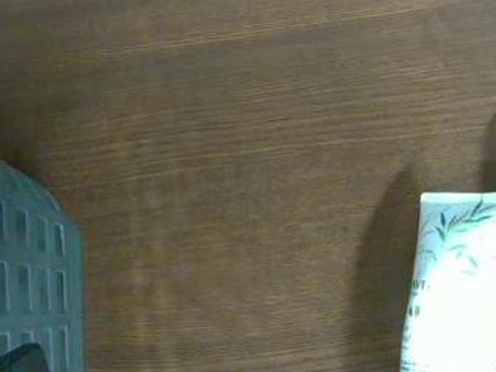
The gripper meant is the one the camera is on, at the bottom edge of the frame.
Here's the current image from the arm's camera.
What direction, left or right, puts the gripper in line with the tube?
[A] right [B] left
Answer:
A
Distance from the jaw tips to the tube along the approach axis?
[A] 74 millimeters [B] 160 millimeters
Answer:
B
